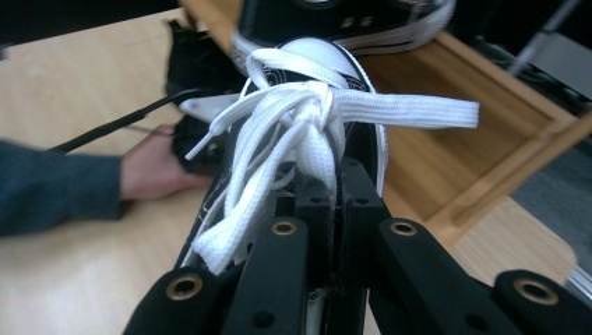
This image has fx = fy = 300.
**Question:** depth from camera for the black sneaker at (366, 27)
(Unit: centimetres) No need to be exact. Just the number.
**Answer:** 26

